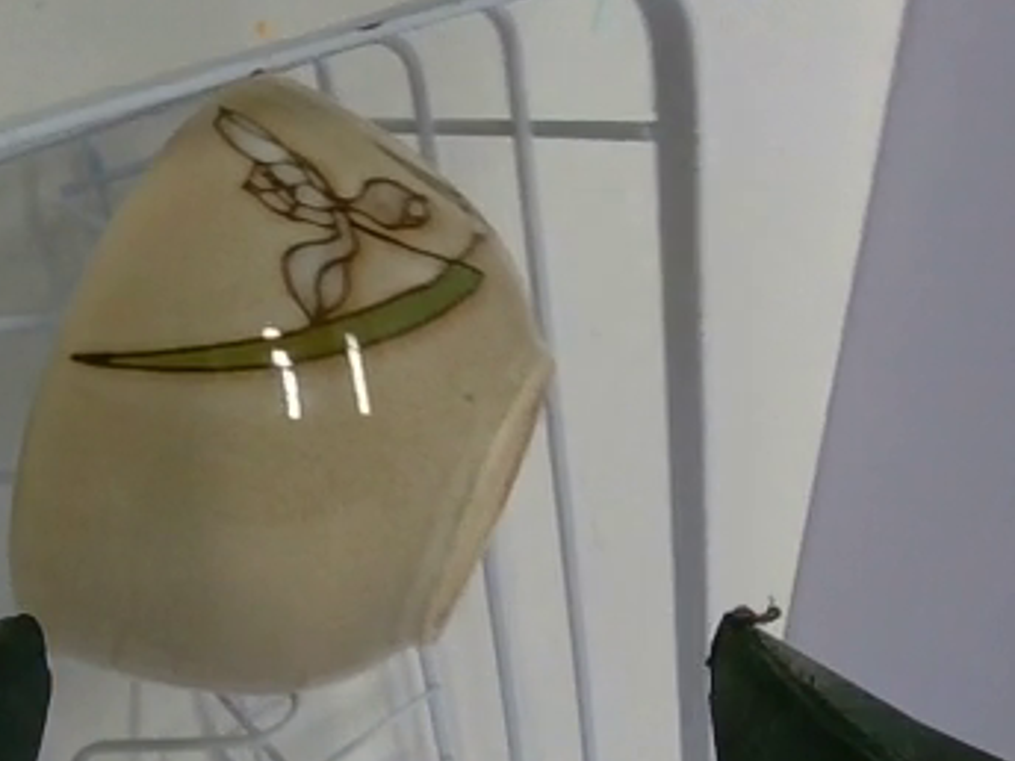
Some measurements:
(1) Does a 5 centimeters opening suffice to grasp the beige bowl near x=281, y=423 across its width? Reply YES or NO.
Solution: NO.
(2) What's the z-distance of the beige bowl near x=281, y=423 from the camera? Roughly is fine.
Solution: Roughly 17 centimeters.
